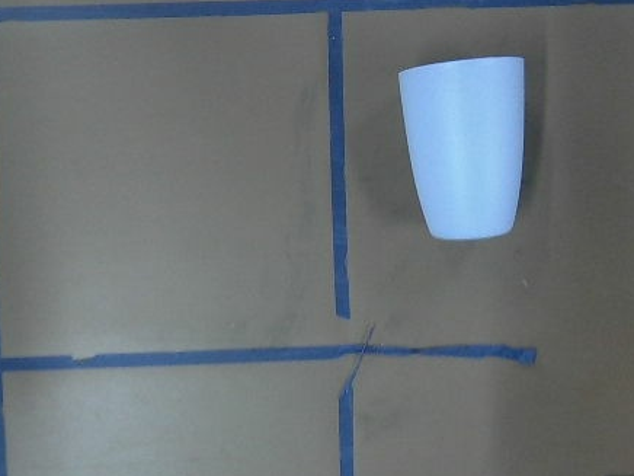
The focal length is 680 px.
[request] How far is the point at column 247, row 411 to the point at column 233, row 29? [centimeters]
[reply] About 26.1 centimeters, straight-line.
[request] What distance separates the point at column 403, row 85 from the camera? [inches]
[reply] Estimated at 16.2 inches.
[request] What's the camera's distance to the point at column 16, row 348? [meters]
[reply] The depth is 0.471 meters.
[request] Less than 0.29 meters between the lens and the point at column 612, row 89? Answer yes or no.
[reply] no
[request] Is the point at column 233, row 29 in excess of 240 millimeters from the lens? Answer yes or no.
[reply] yes
